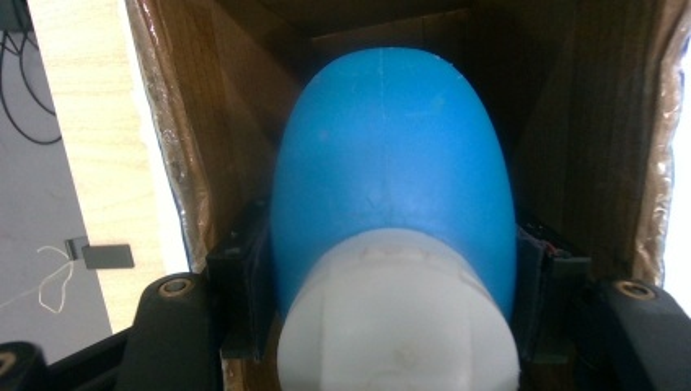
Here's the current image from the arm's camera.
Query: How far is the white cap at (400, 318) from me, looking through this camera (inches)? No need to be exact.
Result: 2 in
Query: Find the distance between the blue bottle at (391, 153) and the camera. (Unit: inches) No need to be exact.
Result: 3 in
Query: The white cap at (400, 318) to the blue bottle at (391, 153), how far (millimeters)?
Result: 32 mm
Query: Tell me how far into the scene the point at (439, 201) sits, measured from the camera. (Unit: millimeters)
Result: 69 mm
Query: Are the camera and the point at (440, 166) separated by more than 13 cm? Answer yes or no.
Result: no
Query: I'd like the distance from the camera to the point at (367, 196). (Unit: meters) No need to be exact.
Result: 0.07 m
